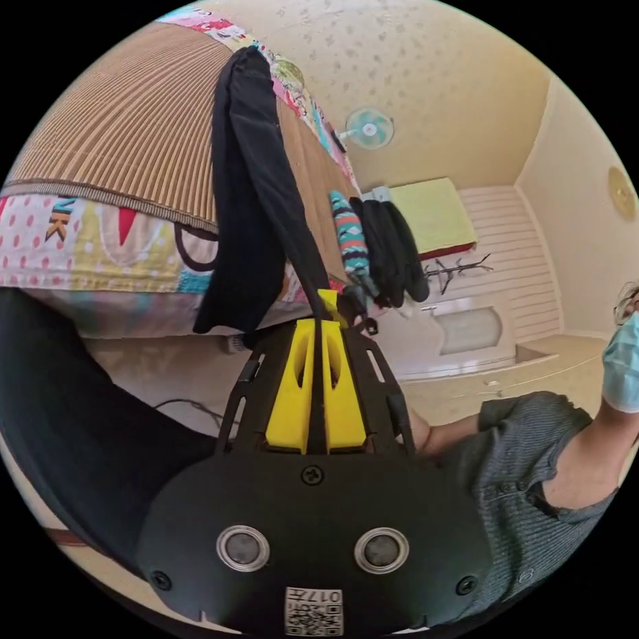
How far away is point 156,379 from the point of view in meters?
0.787

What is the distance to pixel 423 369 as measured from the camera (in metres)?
3.427

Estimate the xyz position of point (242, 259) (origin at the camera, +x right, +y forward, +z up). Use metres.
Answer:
(-0.146, 0.344, 0.116)

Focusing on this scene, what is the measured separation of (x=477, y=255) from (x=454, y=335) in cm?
156.6

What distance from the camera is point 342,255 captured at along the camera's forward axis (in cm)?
93.1

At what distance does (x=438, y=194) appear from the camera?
2.598m

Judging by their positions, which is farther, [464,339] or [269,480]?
[464,339]

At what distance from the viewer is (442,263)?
3.018 meters

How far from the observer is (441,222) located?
8.716 feet

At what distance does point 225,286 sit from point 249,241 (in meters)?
0.098

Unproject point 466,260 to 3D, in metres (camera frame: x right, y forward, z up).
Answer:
(2.663, 2.819, 1.106)

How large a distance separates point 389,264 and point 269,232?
2.100 feet

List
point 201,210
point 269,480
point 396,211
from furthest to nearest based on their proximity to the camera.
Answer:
1. point 396,211
2. point 201,210
3. point 269,480

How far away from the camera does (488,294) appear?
2732 mm

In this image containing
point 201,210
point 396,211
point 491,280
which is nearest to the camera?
point 201,210

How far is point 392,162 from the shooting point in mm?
2311

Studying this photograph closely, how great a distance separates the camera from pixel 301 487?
0.140 ft

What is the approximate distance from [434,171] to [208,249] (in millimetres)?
3918

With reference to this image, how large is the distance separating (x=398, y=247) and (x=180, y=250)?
0.875m

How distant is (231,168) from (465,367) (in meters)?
4.258

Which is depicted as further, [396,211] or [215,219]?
[396,211]

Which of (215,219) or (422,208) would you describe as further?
(422,208)

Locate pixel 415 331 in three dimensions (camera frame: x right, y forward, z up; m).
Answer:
(1.847, 3.456, -0.213)
